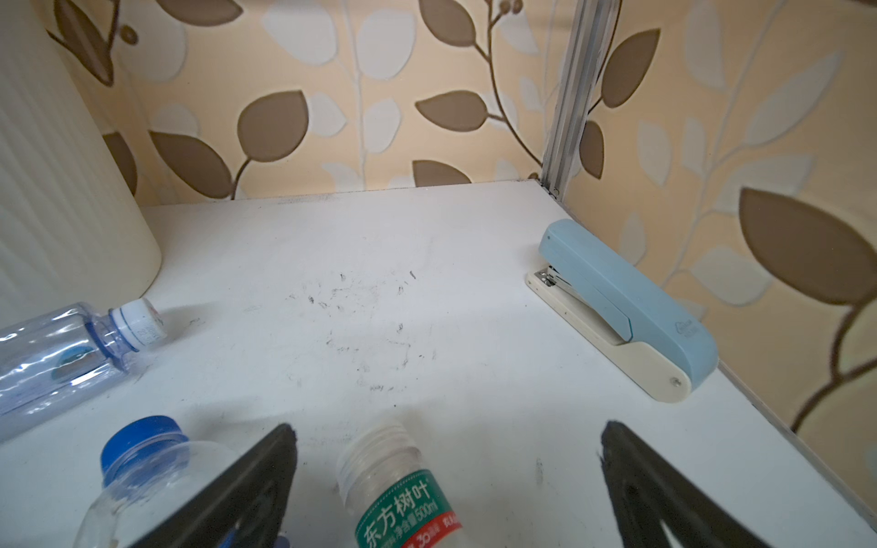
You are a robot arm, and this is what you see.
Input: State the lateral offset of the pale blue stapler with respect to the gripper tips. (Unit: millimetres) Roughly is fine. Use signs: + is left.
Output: -137
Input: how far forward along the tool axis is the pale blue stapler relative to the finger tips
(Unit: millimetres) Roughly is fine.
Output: 119
